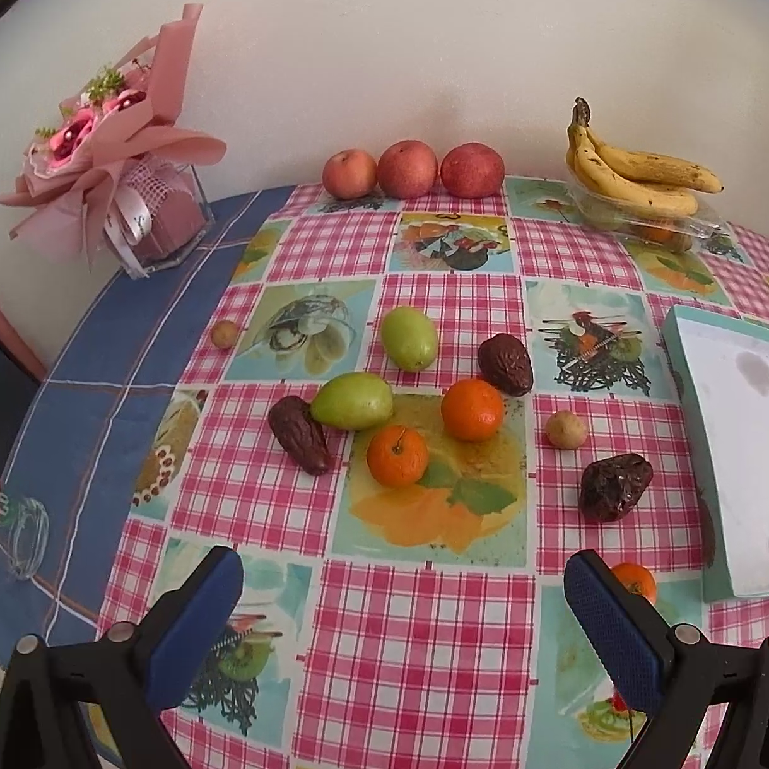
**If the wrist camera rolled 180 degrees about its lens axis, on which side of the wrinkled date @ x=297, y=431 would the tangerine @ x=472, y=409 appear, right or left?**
left

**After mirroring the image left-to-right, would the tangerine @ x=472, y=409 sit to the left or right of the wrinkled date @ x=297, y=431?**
left

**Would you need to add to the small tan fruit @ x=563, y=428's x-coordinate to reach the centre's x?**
no

